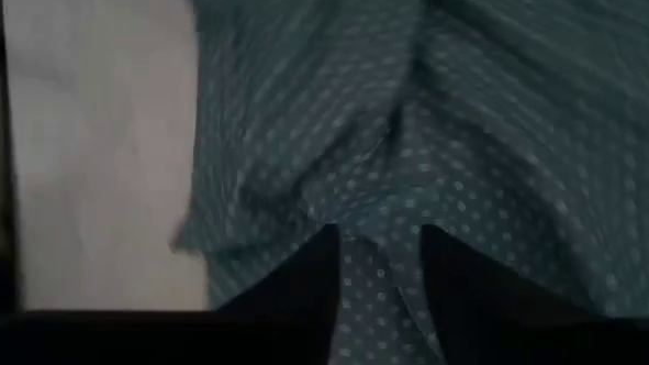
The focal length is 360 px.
How far in the gripper's pointing direction does the dotted shirt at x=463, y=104 lie beyond the fingertips? In inches, please. Answer in JSON.
Answer: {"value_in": 2.8}
Is the gripper lined up with the dotted shirt to within 1 inch? Answer in JSON.
Answer: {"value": false}
